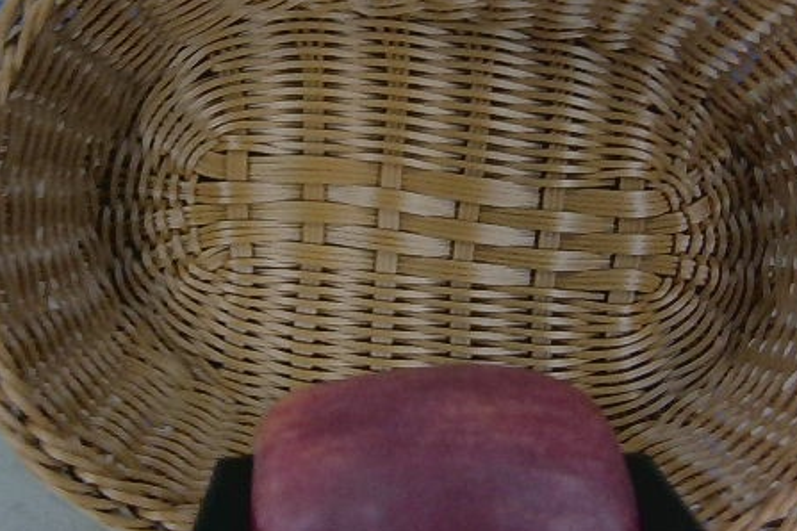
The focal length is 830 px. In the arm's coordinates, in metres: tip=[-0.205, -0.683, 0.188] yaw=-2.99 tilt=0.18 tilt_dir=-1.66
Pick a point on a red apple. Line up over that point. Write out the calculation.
Red apple: pixel (443, 519)
Spot straight below the gripper: (431, 496)
Gap right in the image: about -0.001 m
Gap up in the image: about 0.004 m
Image right, in the arm's axes = (cos(yaw), sin(yaw)) = (cos(-2.99), sin(-2.99)) = (-0.989, -0.151)
Image up, in the arm's axes = (-sin(yaw), cos(yaw)) = (0.151, -0.989)
Move = gap right * image right + gap up * image up = -0.001 * (-0.989, -0.151) + 0.004 * (0.151, -0.989) = (0.002, -0.004) m
Target = tip + move = (-0.205, -0.683) + (0.002, -0.004) = (-0.203, -0.687) m
Length of the move = sqrt(0.002^2 + (-0.004)^2) = 0.004 m
Lined up to begin with (within 0.02 m)? 0.004 < 0.02, so yes
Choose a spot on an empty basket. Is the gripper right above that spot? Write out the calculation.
Empty basket: pixel (439, 200)
Spot straight below the gripper: (431, 496)
Gap right in the image: about 0.024 m
Gap up in the image: about 0.068 m
Image right, in the arm's axes = (cos(yaw), sin(yaw)) = (cos(-2.99), sin(-2.99)) = (-0.989, -0.151)
Image up, in the arm's axes = (-sin(yaw), cos(yaw)) = (0.151, -0.989)
Move = gap right * image right + gap up * image up = 0.024 * (-0.989, -0.151) + 0.068 * (0.151, -0.989) = (-0.013, -0.071) m
Target = tip + move = (-0.205, -0.683) + (-0.013, -0.071) = (-0.218, -0.754) m
Length of the move = sqrt((-0.013)^2 + (-0.071)^2) = 0.072 m
Lined up (within 0.02 m)? 0.072 >= 0.02, so no
